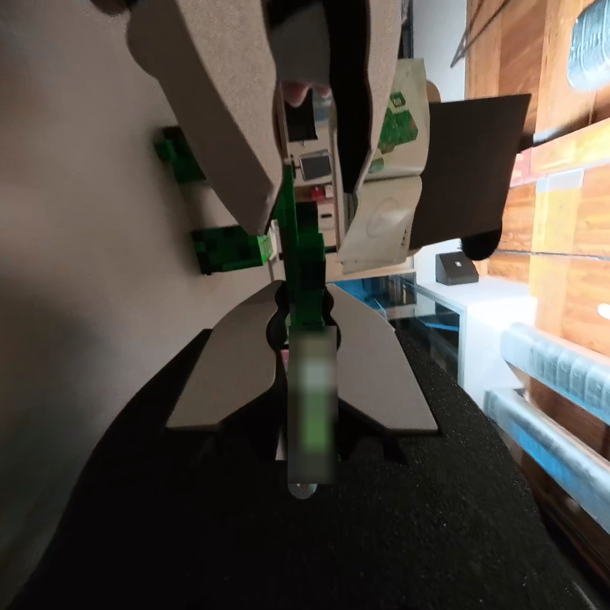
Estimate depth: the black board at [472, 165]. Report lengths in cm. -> 56.8
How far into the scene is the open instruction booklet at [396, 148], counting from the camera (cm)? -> 46.5
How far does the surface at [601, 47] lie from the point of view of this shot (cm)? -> 145.3
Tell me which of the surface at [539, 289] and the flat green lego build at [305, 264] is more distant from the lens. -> surface at [539, 289]
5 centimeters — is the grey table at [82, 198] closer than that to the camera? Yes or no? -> No
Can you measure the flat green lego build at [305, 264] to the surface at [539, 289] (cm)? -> 360.0
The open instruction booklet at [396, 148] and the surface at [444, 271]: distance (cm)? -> 365.6
